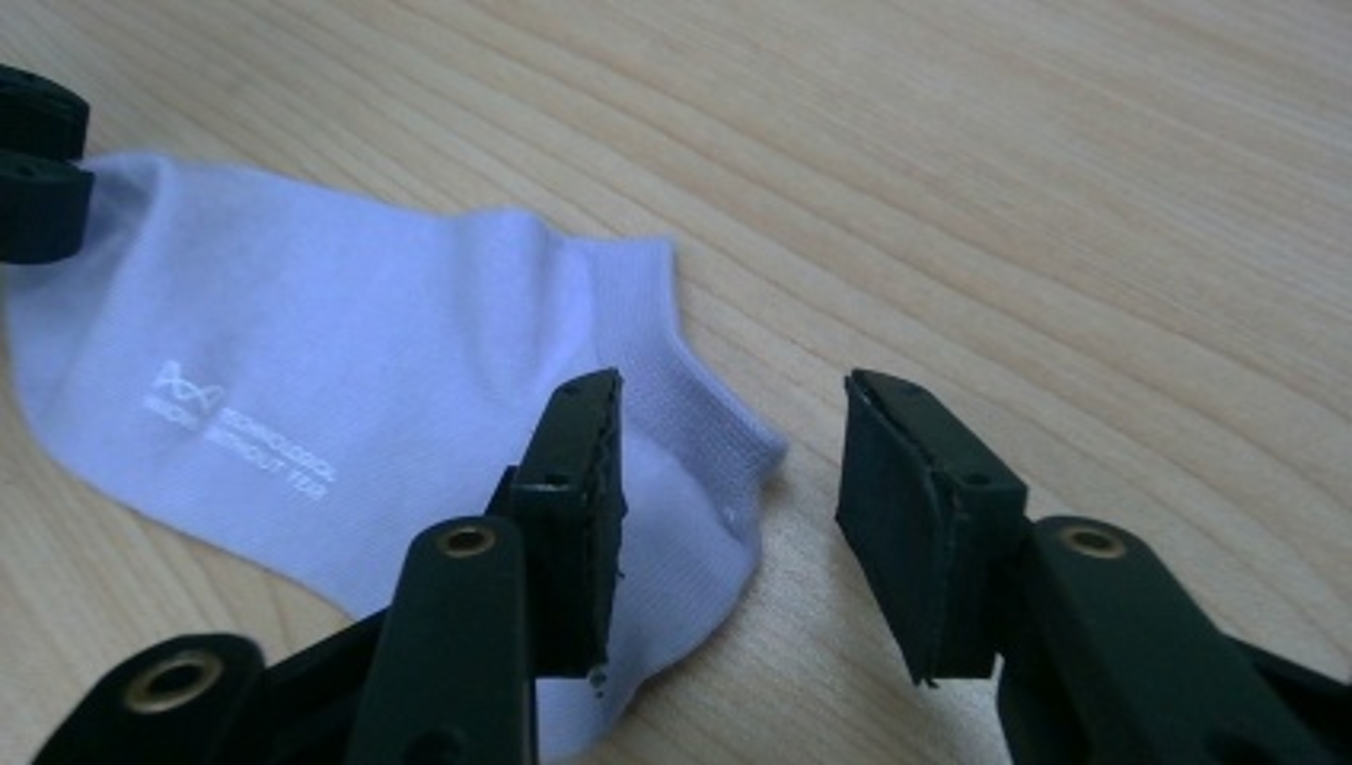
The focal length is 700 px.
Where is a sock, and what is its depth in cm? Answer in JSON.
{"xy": [298, 345], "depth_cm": 14.5}
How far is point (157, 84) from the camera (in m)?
0.197
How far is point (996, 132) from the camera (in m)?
0.151
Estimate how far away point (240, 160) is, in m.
0.178
